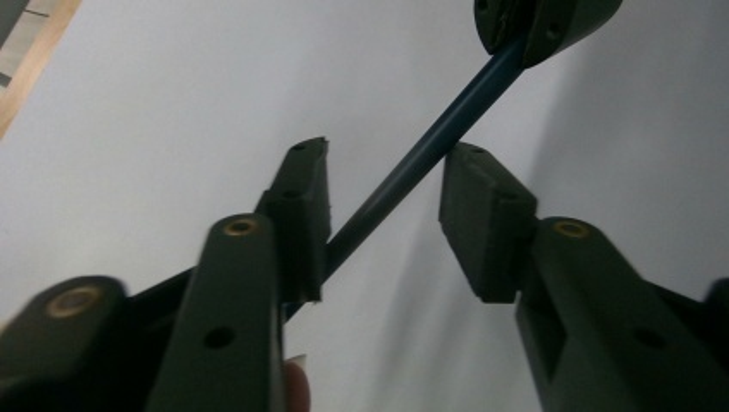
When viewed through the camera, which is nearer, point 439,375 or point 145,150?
point 439,375

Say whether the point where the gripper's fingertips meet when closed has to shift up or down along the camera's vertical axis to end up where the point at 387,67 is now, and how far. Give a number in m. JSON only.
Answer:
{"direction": "up", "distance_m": 0.061}

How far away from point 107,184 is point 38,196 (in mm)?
66

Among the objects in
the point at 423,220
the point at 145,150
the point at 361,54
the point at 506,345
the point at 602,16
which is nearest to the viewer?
the point at 602,16

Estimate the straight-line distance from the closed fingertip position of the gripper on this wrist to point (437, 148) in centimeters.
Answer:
2.3

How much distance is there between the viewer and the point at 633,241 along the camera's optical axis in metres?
0.121

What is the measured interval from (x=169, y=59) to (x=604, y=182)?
25.5cm

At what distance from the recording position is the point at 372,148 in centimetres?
16.7

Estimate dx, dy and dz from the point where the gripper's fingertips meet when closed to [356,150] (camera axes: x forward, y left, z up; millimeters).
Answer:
(62, 8, 21)

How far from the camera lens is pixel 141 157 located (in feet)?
0.731

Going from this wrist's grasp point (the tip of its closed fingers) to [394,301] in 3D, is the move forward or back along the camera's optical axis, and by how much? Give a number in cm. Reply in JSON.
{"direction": "forward", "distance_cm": 3.6}

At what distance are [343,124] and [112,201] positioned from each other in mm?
150

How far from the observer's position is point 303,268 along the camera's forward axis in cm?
7.7

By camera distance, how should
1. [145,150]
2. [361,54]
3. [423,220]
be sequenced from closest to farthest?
[423,220] → [361,54] → [145,150]

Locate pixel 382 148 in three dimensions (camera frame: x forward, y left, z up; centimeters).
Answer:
(16.5, -0.8, 2.6)

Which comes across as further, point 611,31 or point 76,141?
point 76,141

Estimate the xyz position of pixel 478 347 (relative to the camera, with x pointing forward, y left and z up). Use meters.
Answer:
(0.129, -0.039, -0.049)

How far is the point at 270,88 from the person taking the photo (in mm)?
201

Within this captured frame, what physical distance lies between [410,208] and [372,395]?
2.85 inches

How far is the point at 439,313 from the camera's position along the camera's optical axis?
0.449 feet

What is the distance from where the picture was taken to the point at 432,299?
0.457 ft

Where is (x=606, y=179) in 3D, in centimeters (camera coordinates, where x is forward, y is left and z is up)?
(13.0, -8.4, 0.9)

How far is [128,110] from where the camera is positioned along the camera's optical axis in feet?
0.792

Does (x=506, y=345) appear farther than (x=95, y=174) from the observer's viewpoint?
No

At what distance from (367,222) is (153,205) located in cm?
16.5

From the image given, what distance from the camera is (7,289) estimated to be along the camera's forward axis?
230 mm

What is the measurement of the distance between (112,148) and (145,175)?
0.139 ft
